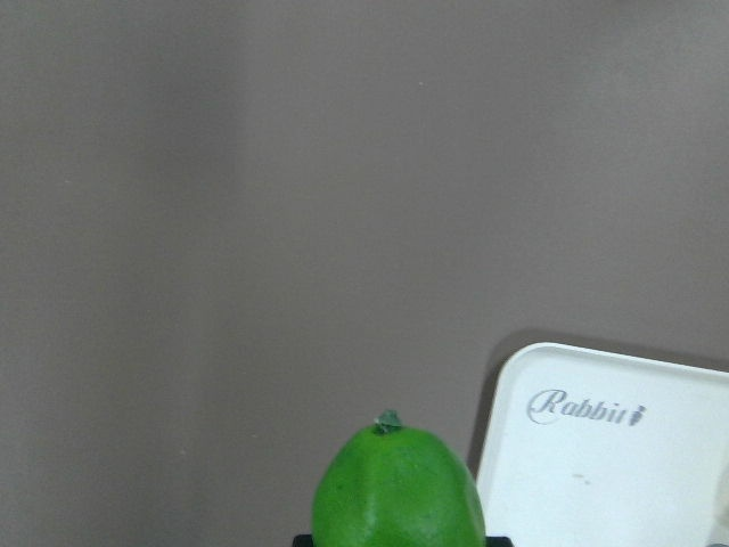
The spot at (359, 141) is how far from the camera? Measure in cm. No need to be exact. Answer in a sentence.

The z-distance from the camera to the spot at (359, 141) is 38 centimetres.

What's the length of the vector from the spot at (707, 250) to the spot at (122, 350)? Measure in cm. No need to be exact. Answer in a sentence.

From the spot at (707, 250) to the spot at (122, 350) it is 44 centimetres.

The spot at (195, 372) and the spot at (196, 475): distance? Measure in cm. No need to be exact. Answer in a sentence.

The direct distance between the spot at (195, 372) and the spot at (196, 475) works out to 8 centimetres.

